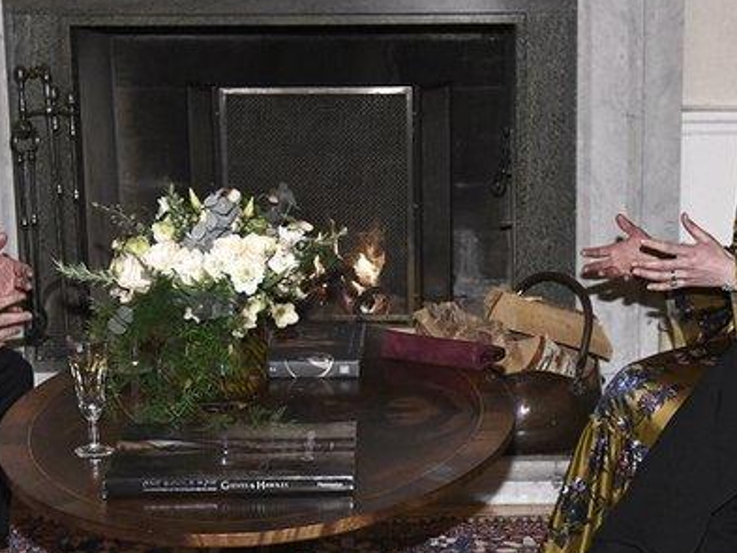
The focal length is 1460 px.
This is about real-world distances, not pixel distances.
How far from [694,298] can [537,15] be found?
3.87 feet

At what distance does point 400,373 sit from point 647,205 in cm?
146

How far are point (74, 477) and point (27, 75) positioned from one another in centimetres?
206

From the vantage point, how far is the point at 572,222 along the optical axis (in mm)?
4112

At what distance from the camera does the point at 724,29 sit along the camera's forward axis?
158 inches

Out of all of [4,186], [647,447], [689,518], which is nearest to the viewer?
[689,518]

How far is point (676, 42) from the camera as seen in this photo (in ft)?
13.0

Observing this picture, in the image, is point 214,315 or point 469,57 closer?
point 214,315

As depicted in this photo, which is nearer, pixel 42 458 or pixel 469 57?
pixel 42 458

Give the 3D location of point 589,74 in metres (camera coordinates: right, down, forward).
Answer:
(0.60, -0.55, 4.00)

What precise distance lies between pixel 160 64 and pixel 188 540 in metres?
2.50

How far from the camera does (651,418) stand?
2.77 metres

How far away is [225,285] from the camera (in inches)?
95.9

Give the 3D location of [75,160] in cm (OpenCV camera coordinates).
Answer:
(-85, -34, 425)

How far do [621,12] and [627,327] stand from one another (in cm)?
88

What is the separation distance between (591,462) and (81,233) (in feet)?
6.59

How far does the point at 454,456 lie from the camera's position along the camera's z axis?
2.36 metres

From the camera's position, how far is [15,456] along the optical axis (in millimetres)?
2421

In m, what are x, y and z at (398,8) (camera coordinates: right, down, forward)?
(0.08, -0.74, 4.05)

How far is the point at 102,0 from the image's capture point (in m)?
4.05

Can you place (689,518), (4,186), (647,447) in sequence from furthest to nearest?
(4,186) → (647,447) → (689,518)

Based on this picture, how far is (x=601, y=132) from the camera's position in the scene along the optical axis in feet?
13.2
